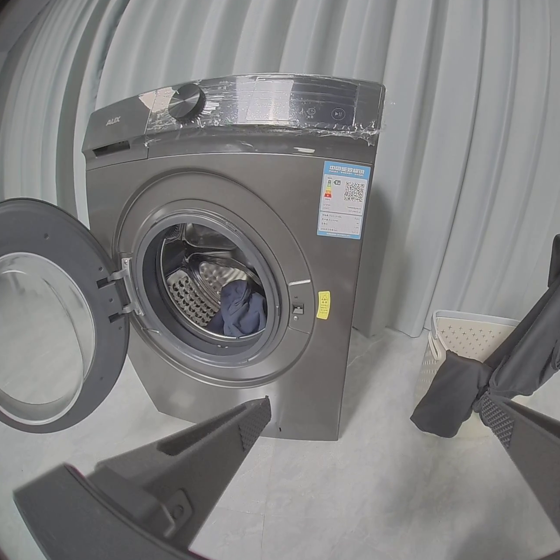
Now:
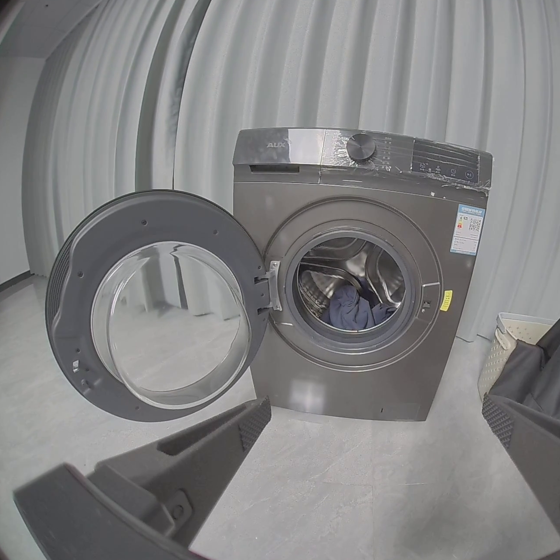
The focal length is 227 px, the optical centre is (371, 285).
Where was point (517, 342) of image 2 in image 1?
[448, 353]
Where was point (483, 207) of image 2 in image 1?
[368, 164]
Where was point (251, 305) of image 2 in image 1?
[98, 312]
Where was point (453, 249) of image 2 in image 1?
[322, 231]
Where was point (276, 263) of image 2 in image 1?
[126, 261]
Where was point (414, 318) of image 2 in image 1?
[285, 327]
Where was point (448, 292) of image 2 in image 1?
[324, 294]
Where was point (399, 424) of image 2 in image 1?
[308, 442]
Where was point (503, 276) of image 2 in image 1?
[452, 263]
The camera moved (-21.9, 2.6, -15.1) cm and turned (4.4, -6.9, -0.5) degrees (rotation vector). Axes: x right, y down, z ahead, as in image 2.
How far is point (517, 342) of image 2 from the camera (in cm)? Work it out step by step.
Match in image 1: (448, 353)
Lens distortion: too large to triangulate
Depth ~ 62.9 cm
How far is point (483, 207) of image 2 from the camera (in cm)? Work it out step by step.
Match in image 1: (368, 164)
Lens distortion: too large to triangulate
Depth ~ 46.7 cm
